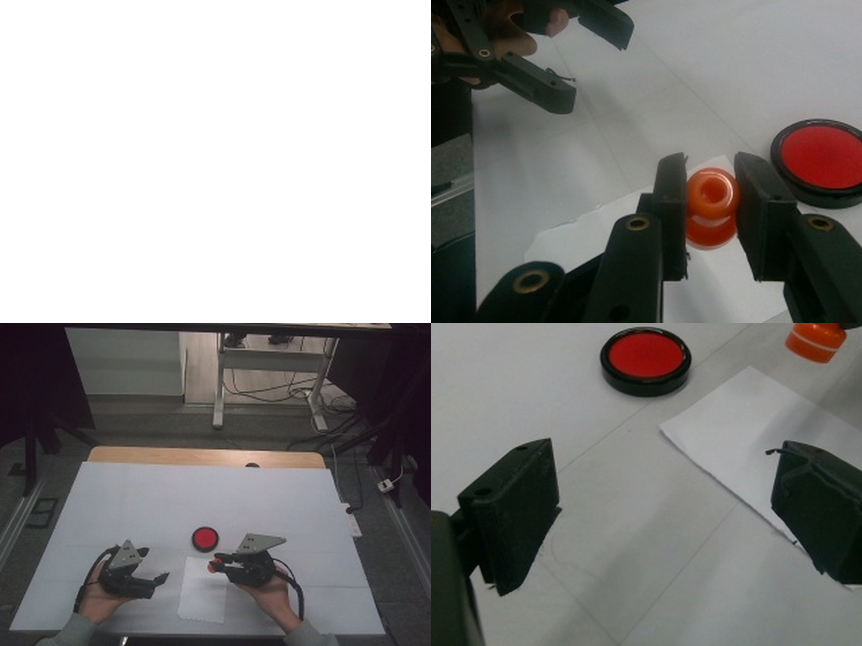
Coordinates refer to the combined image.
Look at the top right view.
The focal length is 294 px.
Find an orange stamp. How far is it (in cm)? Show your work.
Pixel: (710, 205)
Edge pixels: (711, 248), (714, 168)
Size in the image = √((714 − 711)² + (248 − 168)²) = 80 px
Real size ≈ 2.7 cm
Depth = focal length × real size / size in the image = 294 × 2.7 / 80 = 9.9 cm
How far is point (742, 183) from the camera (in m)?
0.092
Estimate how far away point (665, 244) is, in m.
0.076
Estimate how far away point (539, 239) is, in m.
0.190
